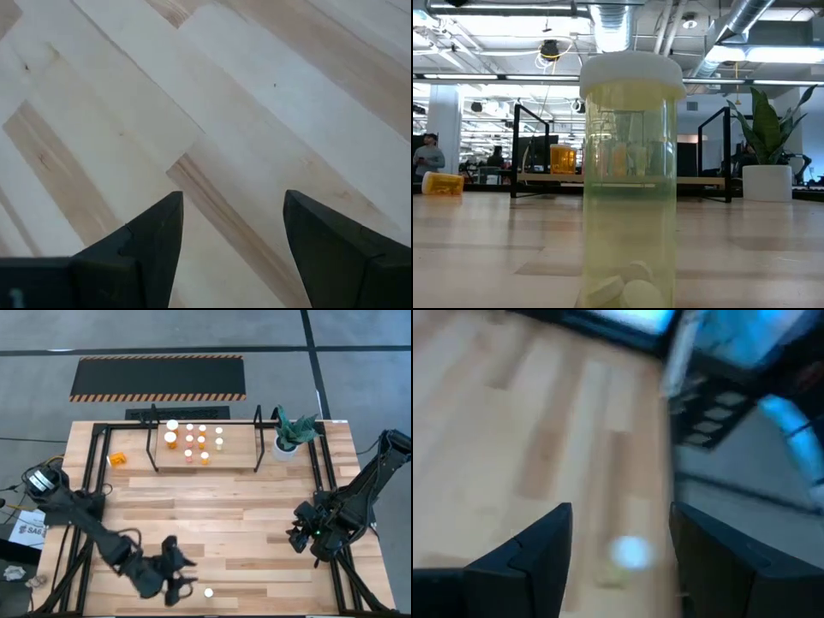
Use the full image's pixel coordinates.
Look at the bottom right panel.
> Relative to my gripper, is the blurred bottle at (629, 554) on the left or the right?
right
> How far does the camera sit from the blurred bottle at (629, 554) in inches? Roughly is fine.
roughly 9 inches
